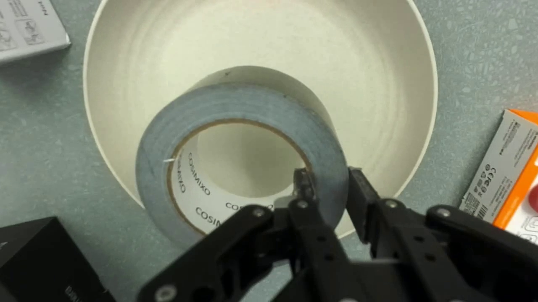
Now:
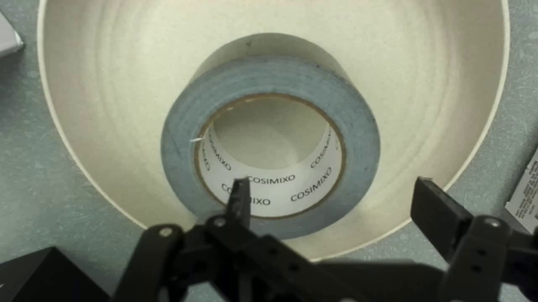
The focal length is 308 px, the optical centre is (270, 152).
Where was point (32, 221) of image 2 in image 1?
[42, 191]
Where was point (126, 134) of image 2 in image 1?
[137, 124]
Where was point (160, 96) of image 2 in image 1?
[170, 97]
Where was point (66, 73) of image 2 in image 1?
[101, 69]
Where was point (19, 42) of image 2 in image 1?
[68, 42]
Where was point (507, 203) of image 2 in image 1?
hidden
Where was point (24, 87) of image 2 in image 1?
[63, 77]
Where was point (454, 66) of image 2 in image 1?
[402, 103]
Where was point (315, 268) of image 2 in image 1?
on the gripper
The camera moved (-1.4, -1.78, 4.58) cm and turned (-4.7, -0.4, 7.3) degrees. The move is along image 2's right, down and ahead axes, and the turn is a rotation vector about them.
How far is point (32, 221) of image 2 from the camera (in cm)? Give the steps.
Match in image 1: (42, 191)
Lens distortion: small
Without the rotation = (42, 191) rotated by (4.7, 0.4, -7.3) degrees = (53, 193)
Parallax in y = 193 - 221 = -28 px
Pixels from centre = 193 - 152 = 41 px
Depth = (focal length * move down - pixels from centre * move ahead) / parallax = (308 * (-1.78) - 41 * 4.58) / (-28) = (-548.24 - 187.78) / (-28) = -736.02 / (-28) = 26.3 cm
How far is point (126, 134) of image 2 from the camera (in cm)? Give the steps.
Match in image 1: (137, 124)
Lens distortion: small
Without the rotation = (137, 124) rotated by (4.7, 0.4, -7.3) degrees = (134, 116)
Parallax in y = 116 - 134 = -18 px
Pixels from centre = 116 - 152 = -36 px
Depth = (focal length * move down - pixels from centre * move ahead) / parallax = (308 * (-1.78) - (-36) * 4.58) / (-18) = (-548.24 - (-164.88)) / (-18) = -383.36 / (-18) = 21.3 cm
